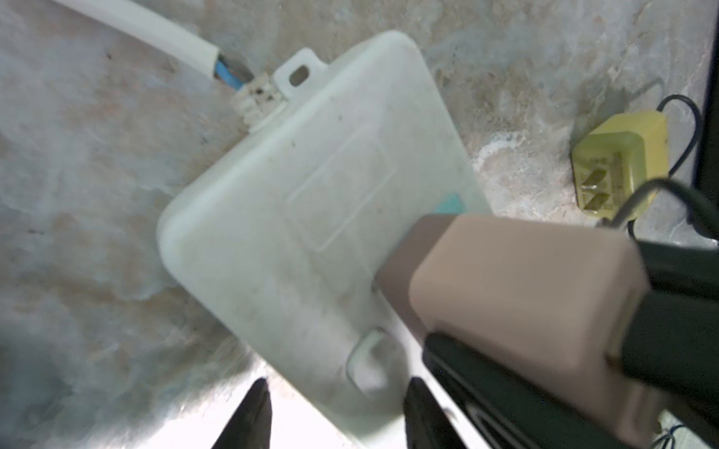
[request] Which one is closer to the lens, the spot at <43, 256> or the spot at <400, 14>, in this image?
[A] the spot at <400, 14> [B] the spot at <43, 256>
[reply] [B]
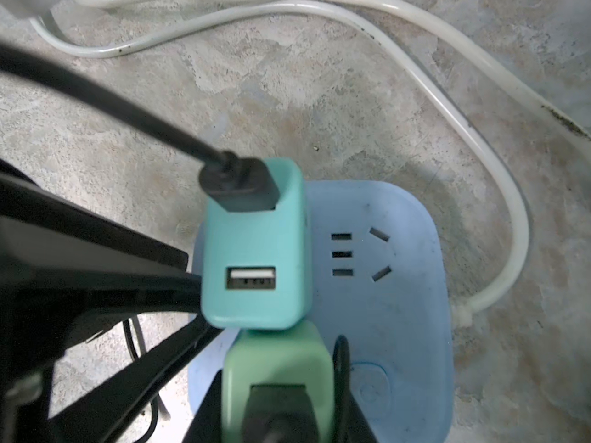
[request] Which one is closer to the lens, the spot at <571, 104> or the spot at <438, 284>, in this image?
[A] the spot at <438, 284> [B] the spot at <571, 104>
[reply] [A]
